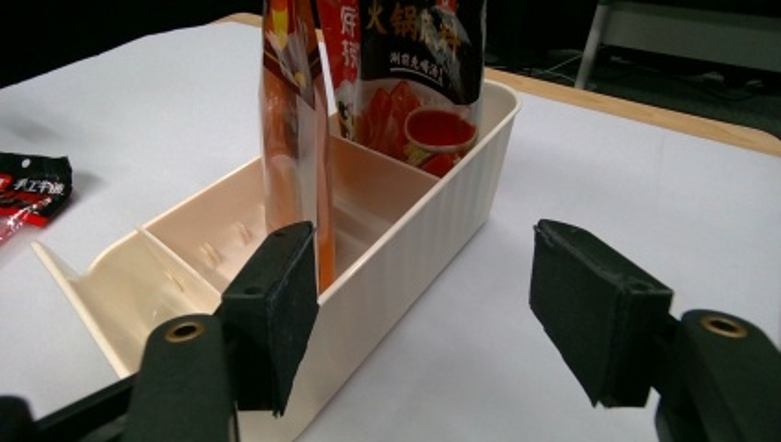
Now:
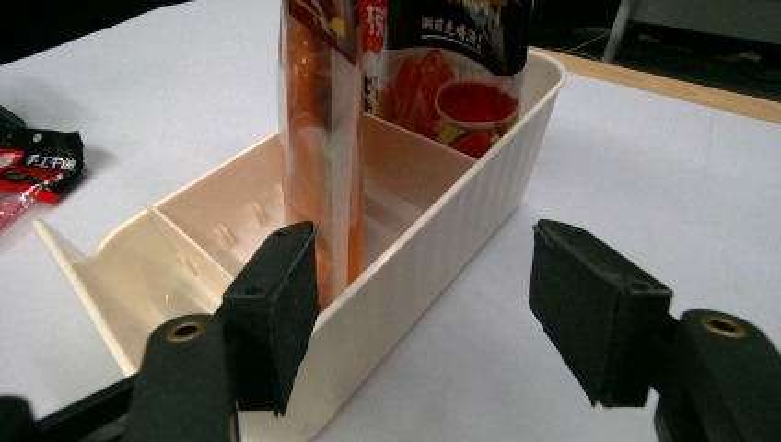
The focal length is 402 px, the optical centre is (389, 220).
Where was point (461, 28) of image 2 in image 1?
[424, 63]
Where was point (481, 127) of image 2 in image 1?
[445, 151]
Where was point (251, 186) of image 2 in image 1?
[235, 207]
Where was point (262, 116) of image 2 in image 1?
[245, 141]
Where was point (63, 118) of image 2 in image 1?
[52, 144]
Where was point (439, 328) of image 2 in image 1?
[412, 336]
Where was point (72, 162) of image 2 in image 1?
[61, 186]
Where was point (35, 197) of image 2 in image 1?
[24, 221]
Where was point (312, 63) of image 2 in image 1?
[282, 103]
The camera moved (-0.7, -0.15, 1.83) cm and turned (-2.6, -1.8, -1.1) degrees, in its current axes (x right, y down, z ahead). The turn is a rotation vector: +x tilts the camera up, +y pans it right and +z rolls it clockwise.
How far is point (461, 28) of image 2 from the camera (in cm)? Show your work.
Same point in image 1: (424, 63)
Lens distortion: small
With the camera's turn undone = (424, 63) rotated by (2.6, 1.8, 1.1) degrees = (441, 42)
Disparity in x = 441 - 461 = -20 px
Pixels from centre = 441 - 389 = 52 px
Depth = (focal length · move right - pixels from centre · move ahead) / disparity = (402 · (-0.7) - 52 · 1.83) / (-20) = (-281.4 - 95.16) / (-20) = -376.56 / (-20) = 18.8 cm
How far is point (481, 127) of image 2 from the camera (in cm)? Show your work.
Same point in image 1: (445, 151)
Lens distortion: small
With the camera's turn undone = (445, 151) rotated by (2.6, 1.8, 1.1) degrees = (460, 133)
Disparity in x = 460 - 481 = -21 px
Pixels from centre = 460 - 389 = 71 px
Depth = (focal length · move right - pixels from centre · move ahead) / disparity = (402 · (-0.7) - 71 · 1.83) / (-21) = (-281.4 - 129.93) / (-21) = -411.33 / (-21) = 19.6 cm
